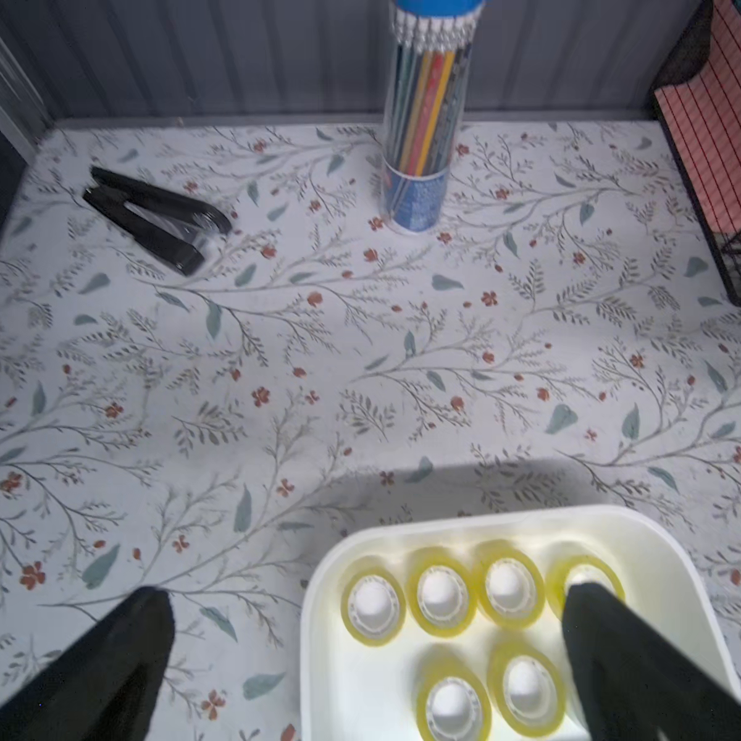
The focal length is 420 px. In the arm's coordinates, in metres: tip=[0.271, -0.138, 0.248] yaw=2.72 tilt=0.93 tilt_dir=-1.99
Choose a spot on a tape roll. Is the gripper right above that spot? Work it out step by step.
Tape roll: at (526, 688)
Spot straight below the gripper: (364, 594)
Offset right in the picture ≈ 0.112 m
Offset up in the picture ≈ -0.055 m
Picture right, in the arm's axes = (cos(yaw), sin(yaw)) = (cos(2.72), sin(2.72)) = (-0.912, 0.409)
Picture up, in the arm's axes = (-sin(yaw), cos(yaw)) = (-0.409, -0.912)
Move = offset right * picture right + offset up * picture up = 0.112 * (-0.912, 0.409) + (-0.055) * (-0.409, -0.912) = (-0.080, 0.096) m
New position = tip + move = (0.271, -0.138) + (-0.080, 0.096) = (0.191, -0.042) m
Distance to move = sqrt((-0.080)^2 + 0.096^2) = 0.125 m
Lined up (within 0.02 m)? 0.125 >= 0.02, so no
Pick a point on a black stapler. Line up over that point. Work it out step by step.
Black stapler: at (168, 220)
Spot straight below the gripper: (364, 594)
Offset right in the picture ≈ -0.197 m
Offset up in the picture ≈ 0.316 m
Picture right, in the arm's axes = (cos(yaw), sin(yaw)) = (cos(2.72), sin(2.72)) = (-0.912, 0.409)
Picture up, in the arm's axes = (-sin(yaw), cos(yaw)) = (-0.409, -0.912)
Move = offset right * picture right + offset up * picture up = -0.197 * (-0.912, 0.409) + 0.316 * (-0.409, -0.912) = (0.050, -0.369) m
New position = tip + move = (0.271, -0.138) + (0.050, -0.369) = (0.321, -0.507) m
Distance to move = sqrt(0.050^2 + (-0.369)^2) = 0.372 m
Lined up before moving (within 0.02 m)? 0.372 >= 0.02, so no
